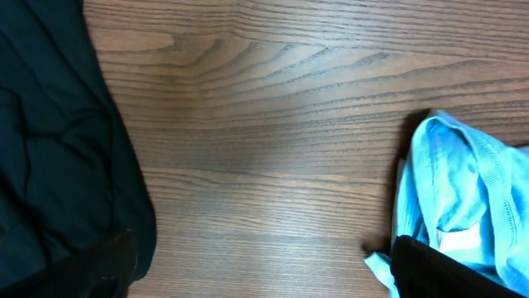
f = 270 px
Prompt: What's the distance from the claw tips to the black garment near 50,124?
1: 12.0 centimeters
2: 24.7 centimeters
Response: 2

